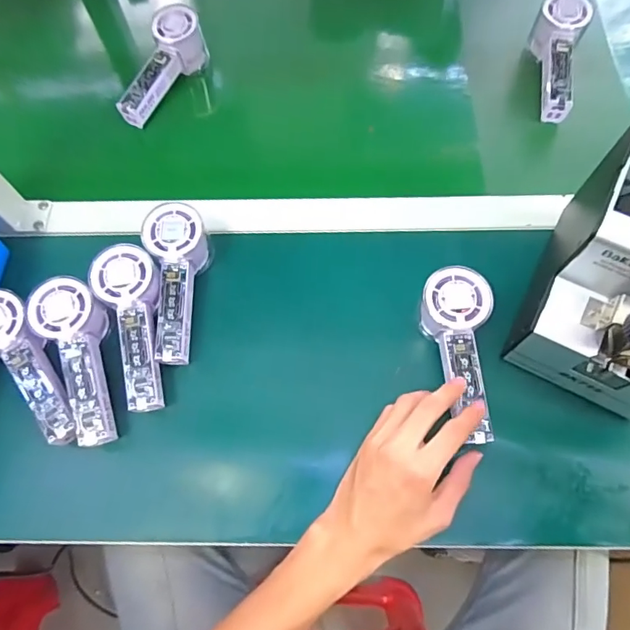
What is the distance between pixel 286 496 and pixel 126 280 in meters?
0.24

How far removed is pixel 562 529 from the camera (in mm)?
409

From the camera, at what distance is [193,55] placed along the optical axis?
0.61 meters

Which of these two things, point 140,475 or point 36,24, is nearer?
point 140,475

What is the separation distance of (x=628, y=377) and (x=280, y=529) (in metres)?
0.30

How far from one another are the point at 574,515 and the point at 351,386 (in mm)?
214

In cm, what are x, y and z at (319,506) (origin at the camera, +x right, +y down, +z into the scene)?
(0.4, 16.3, 41.2)

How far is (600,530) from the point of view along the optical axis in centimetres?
40.9

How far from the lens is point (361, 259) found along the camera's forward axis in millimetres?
519

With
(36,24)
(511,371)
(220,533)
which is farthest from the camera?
(36,24)

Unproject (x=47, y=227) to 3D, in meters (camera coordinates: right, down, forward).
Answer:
(-0.297, -0.097, 0.529)

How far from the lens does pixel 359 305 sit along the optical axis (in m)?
0.50

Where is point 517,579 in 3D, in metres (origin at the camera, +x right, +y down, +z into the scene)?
(0.232, 0.303, 0.558)

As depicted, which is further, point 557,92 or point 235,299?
point 557,92

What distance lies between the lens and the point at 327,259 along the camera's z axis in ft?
1.70

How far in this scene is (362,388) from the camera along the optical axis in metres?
0.45

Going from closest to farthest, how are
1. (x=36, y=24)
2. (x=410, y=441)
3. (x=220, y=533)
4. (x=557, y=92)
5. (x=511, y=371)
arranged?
(x=410, y=441) → (x=220, y=533) → (x=511, y=371) → (x=557, y=92) → (x=36, y=24)

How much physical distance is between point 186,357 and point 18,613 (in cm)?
93.1

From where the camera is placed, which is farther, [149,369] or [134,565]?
[134,565]

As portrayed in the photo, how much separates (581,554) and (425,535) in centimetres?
32.3

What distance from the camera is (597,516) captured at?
1.343 ft

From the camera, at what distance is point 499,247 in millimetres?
506

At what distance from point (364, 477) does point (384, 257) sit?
0.797 ft
